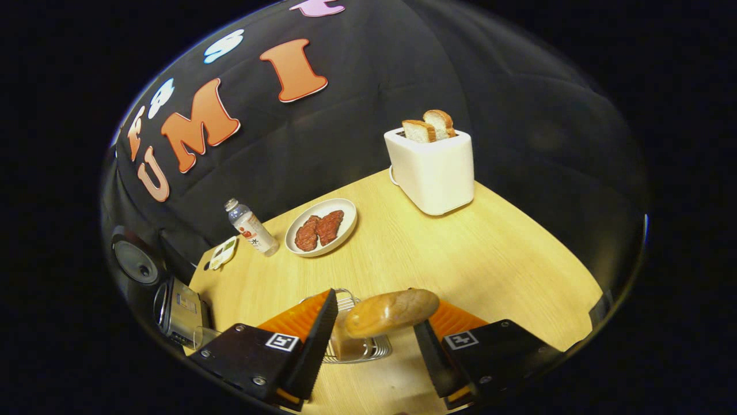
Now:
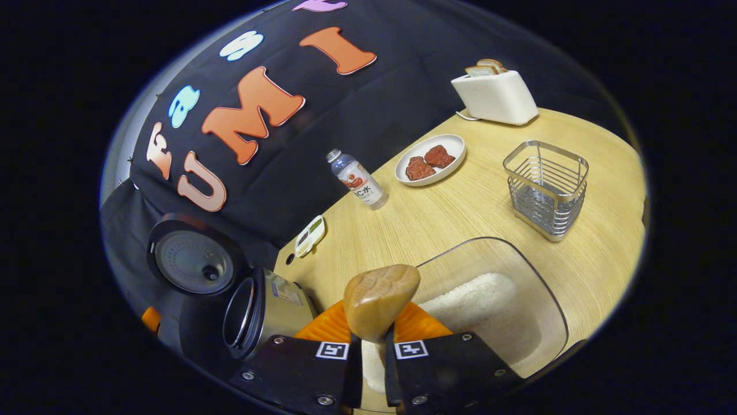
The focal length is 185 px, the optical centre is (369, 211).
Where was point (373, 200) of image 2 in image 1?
[263, 250]
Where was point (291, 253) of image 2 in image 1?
[208, 261]
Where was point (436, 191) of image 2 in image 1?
[306, 266]
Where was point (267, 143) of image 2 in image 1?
[203, 160]
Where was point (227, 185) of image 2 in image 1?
[170, 184]
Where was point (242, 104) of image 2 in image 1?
[191, 115]
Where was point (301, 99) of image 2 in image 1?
[237, 123]
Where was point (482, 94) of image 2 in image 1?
[403, 163]
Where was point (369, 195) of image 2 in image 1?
[258, 246]
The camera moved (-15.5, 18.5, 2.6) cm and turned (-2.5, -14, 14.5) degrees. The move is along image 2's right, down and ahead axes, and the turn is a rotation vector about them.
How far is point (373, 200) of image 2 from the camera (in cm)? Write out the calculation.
In image 1: (263, 250)
Lens distortion: too large to triangulate
Depth ≈ 45.7 cm
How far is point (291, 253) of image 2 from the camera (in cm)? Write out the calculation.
In image 1: (208, 261)
Lens distortion: too large to triangulate
Depth ≈ 67.6 cm
